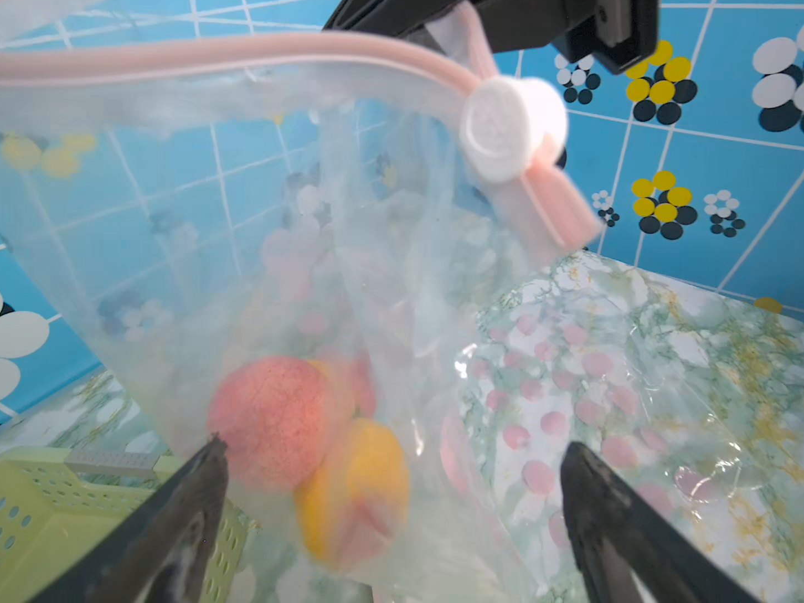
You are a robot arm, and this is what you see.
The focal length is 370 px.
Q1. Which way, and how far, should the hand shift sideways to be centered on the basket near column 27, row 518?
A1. Left: 0.31 m.

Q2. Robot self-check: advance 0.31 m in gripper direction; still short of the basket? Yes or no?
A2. No.

